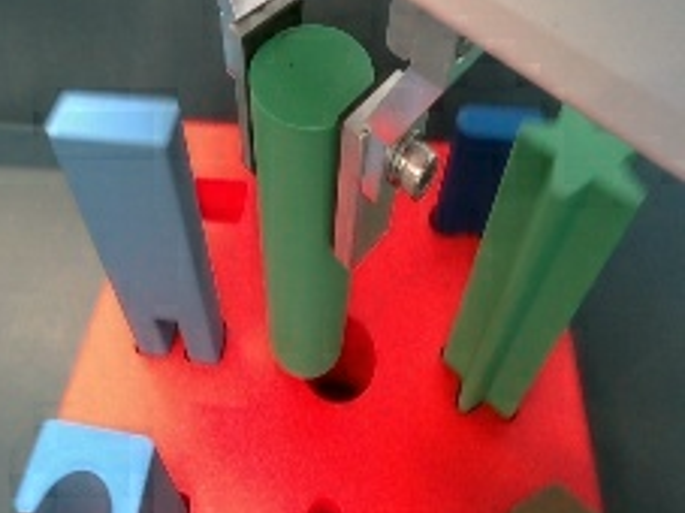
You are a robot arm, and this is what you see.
* **longest extent of the tall blue block seen at x=122, y=158:** 9 centimetres.
* **width across the tall blue block seen at x=122, y=158:** 4 centimetres.
* **deeper of the green star-topped post seen at x=571, y=191 and the small blue block seen at x=484, y=137:** The small blue block.
